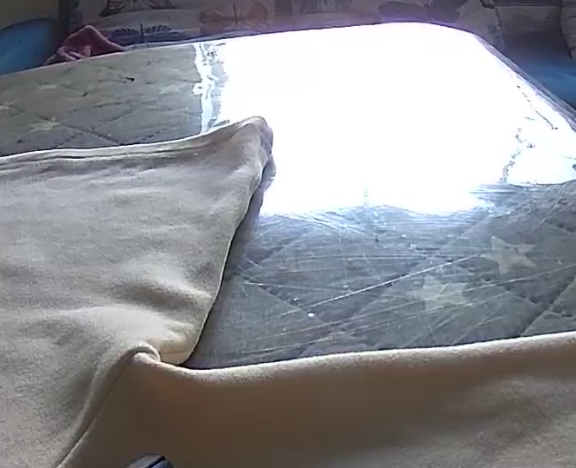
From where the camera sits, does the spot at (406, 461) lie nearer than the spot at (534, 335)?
Yes.
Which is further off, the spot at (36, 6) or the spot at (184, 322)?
spot at (36, 6)
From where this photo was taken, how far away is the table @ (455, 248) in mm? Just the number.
251
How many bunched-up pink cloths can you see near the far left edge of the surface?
There is one bunched-up pink cloth.
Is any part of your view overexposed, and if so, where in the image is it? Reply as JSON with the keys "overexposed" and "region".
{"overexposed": true, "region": "upper right"}
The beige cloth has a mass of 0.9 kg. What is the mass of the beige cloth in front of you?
0.9 kg
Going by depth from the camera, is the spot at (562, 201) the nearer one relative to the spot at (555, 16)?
Yes.
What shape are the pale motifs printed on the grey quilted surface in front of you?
The pale motifs are star-shaped.
